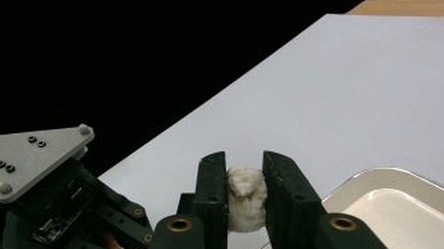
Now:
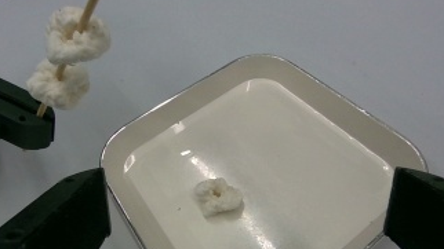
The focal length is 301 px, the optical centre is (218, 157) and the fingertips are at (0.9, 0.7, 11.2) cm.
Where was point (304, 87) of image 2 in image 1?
[433, 196]
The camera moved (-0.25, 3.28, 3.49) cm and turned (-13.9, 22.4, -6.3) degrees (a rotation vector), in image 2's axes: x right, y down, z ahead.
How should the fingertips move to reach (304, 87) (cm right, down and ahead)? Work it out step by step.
Match in image 1: (433, 196)
Lens distortion: small
With the camera's turn undone = (433, 196) rotated by (13.9, -22.4, 6.3) degrees = (286, 135)
Disparity in y = 135 − 87 = 48 px
Pixels from centre = 135 − 157 = -22 px
Depth = (focal length × move down − pixels from centre × move ahead) / disparity = (301 × 3.28 − (-22) × 3.49) / 48 = (987.28 − (-76.78)) / 48 = 1064.06 / 48 = 22.2 cm
Right of the camera = (x − centre x) × depth / focal length = (304 − 218) × 22.2 / 301 = 6.3 cm
Down from the camera = (y − centre y) × depth / focal length = (87 − 157) × 22.2 / 301 = -5.2 cm
From the fingertips = (right, down, depth) − fingertips = (6.3, -5.2, 22.2) − (0.9, 0.7, 11.2) = (5.4, -5.9, 11.0) cm
Would the fingertips close on that exact spot? no
